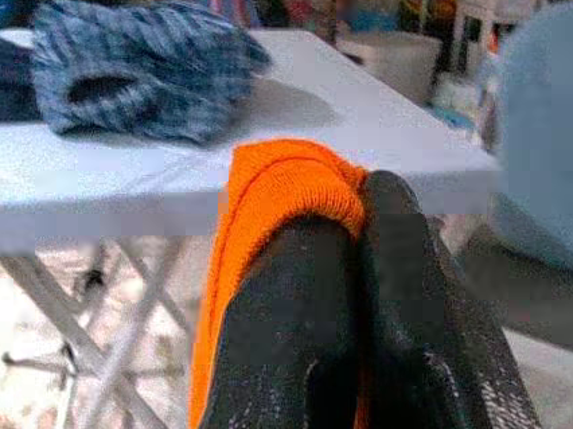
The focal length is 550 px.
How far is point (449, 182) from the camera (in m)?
0.470
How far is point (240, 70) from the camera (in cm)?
52.9
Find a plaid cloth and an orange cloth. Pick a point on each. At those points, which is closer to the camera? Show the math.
Plaid cloth: pixel (163, 70), depth ≈ 52.4 cm
Orange cloth: pixel (285, 179), depth ≈ 7.8 cm
Comparison: 7.8 < 52.4
Answer: orange cloth
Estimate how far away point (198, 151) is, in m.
0.484
